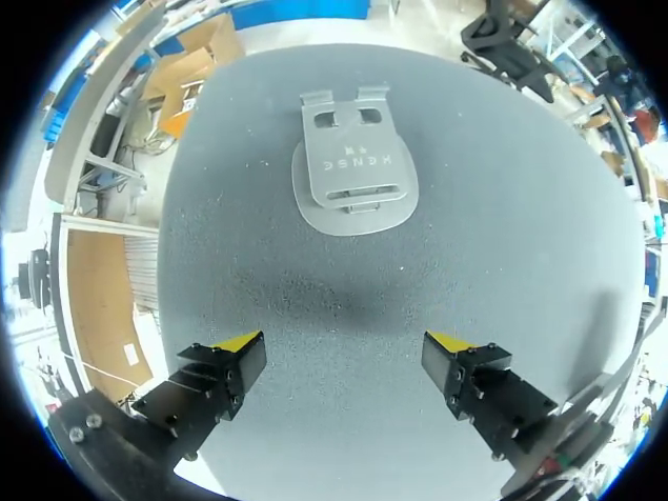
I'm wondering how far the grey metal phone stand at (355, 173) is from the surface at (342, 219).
32 mm
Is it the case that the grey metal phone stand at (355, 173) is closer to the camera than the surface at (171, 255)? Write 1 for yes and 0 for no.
1
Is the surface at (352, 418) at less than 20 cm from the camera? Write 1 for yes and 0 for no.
1
